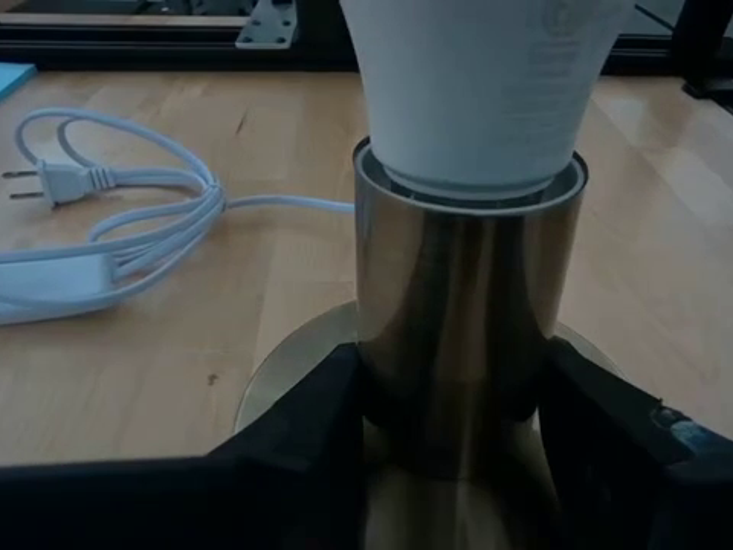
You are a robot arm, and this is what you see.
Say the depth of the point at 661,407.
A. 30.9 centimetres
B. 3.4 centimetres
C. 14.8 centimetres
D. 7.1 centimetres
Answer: D.
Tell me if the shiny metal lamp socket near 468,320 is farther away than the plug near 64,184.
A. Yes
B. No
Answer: B.
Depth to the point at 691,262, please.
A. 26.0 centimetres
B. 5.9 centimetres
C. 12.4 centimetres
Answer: A.
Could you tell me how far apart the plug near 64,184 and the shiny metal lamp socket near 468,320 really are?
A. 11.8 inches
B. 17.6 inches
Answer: A.
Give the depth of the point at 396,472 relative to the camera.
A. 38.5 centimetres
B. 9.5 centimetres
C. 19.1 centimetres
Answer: B.
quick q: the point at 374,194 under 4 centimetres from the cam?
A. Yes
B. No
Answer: B.
